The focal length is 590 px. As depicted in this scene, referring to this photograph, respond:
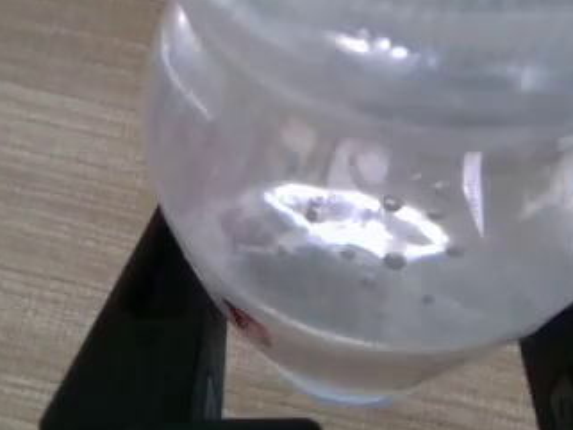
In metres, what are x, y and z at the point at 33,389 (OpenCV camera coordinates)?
(-0.090, 0.062, 0.216)

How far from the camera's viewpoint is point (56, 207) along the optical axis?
23.0 centimetres

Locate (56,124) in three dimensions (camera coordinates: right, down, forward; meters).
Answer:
(-0.093, -0.037, 0.238)

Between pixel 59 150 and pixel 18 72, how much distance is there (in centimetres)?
4.1

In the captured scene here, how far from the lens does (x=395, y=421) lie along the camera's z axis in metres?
0.215

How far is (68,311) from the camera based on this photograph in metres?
0.222

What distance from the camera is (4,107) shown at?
9.44 inches

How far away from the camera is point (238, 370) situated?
0.213 meters

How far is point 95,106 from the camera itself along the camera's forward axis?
23.9 cm

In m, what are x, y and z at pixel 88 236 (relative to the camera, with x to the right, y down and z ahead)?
(-0.076, 0.008, 0.227)

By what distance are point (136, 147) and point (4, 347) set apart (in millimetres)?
88

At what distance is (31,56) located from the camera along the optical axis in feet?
0.803

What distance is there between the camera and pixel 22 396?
0.216 meters

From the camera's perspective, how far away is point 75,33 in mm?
247
